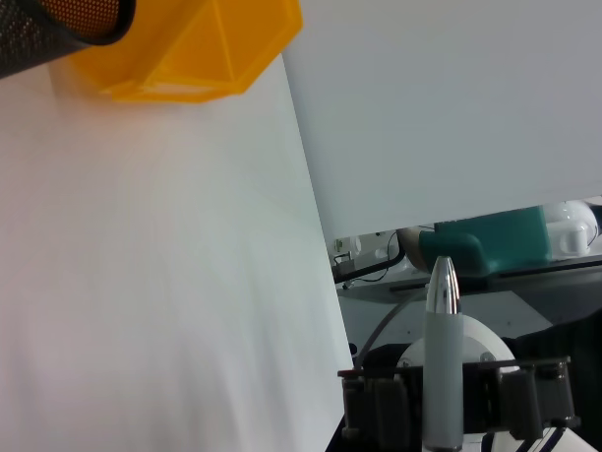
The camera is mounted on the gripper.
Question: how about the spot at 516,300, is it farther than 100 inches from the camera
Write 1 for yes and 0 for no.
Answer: 0

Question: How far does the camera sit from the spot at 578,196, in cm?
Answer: ~70.1 centimeters.

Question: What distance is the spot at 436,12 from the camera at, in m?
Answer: ~0.692 meters.

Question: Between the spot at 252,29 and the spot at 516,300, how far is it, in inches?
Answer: ~68.5 inches.

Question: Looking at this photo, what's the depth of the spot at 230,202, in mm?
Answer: ~548 millimeters.

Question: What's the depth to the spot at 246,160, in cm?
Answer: ~59.3 centimeters.

